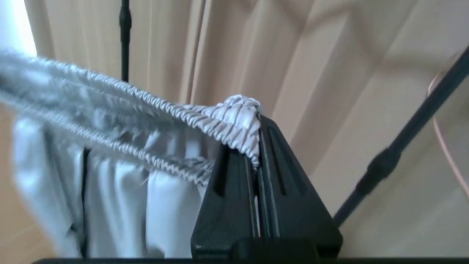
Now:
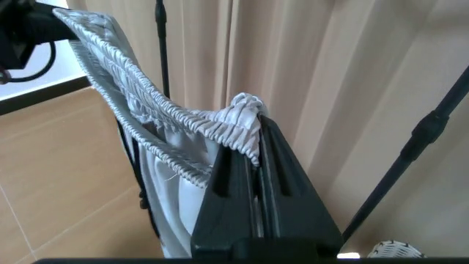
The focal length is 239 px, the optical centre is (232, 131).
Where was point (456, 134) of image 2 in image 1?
[405, 167]
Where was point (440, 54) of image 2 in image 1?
[394, 91]
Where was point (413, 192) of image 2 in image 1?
[365, 220]
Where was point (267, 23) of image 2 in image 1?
[236, 41]
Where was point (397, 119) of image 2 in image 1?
[354, 148]
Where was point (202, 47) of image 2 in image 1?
[168, 57]
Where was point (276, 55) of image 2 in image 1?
[243, 74]
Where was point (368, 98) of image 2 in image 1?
[328, 126]
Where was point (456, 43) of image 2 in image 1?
[408, 83]
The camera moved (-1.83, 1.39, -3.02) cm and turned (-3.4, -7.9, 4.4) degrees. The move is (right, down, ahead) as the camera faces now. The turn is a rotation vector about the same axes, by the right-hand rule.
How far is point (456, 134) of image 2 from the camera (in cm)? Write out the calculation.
In image 1: (405, 167)
Lens distortion: too large to triangulate
Depth: about 55.4 cm
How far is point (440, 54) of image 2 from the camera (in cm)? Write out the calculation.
In image 1: (394, 91)
Lens distortion: small
With the camera's turn undone = (394, 91) rotated by (3.4, 7.9, -4.4) degrees = (446, 55)
Shift in x = 446 - 440 = 6 px, too small to triangulate
Depth: about 49.7 cm
